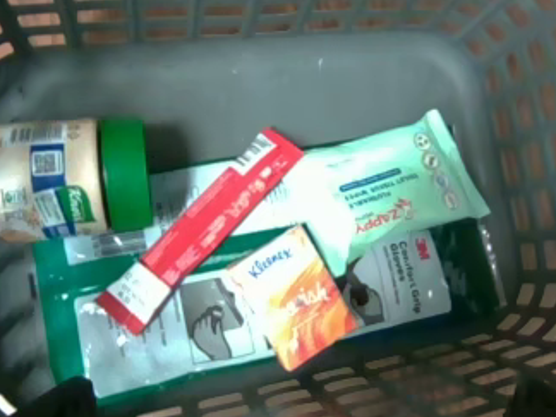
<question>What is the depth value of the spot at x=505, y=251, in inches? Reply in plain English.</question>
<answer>Looking through the camera, the spot at x=505, y=251 is about 16.0 inches away.</answer>
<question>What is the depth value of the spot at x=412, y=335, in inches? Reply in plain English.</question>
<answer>Looking through the camera, the spot at x=412, y=335 is about 15.0 inches away.</answer>
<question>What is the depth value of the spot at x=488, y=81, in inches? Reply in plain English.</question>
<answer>Looking through the camera, the spot at x=488, y=81 is about 16.3 inches away.</answer>
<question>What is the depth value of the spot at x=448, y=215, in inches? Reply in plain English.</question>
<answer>Looking through the camera, the spot at x=448, y=215 is about 15.1 inches away.</answer>
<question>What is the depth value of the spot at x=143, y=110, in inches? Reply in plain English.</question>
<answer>Looking through the camera, the spot at x=143, y=110 is about 14.7 inches away.</answer>
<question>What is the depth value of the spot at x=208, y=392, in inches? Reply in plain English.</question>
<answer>Looking through the camera, the spot at x=208, y=392 is about 13.6 inches away.</answer>
